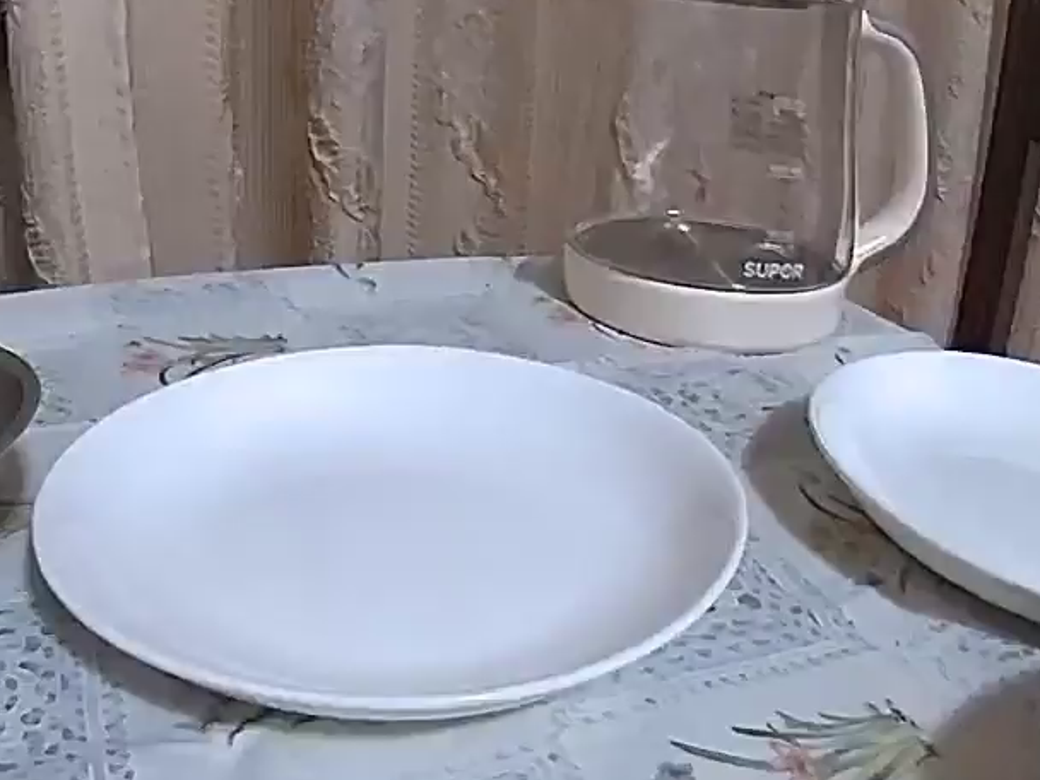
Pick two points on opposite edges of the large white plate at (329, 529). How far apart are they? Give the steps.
Actual size ≈ 19.6 cm
Edge pixels: (33, 532), (746, 532)
Size in pixels = 746 - 33 = 713 px
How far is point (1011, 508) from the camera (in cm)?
34.9
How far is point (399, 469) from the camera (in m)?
0.36
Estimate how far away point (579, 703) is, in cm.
25.9
